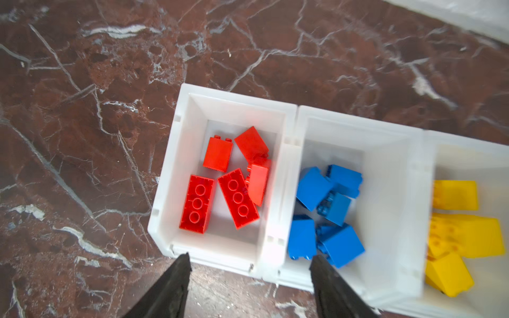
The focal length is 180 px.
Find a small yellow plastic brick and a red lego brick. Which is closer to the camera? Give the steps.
Small yellow plastic brick: pixel (448, 275), depth ≈ 19.8 cm
Red lego brick: pixel (232, 183), depth ≈ 22.9 cm
Comparison: 19.8 < 22.9
Closer to the camera: small yellow plastic brick
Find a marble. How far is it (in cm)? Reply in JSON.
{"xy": [98, 61], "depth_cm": 27.6}
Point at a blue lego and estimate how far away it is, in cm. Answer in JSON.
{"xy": [303, 237], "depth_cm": 20.6}
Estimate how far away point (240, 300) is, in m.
0.236
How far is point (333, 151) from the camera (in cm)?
24.6
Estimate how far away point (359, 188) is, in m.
0.238
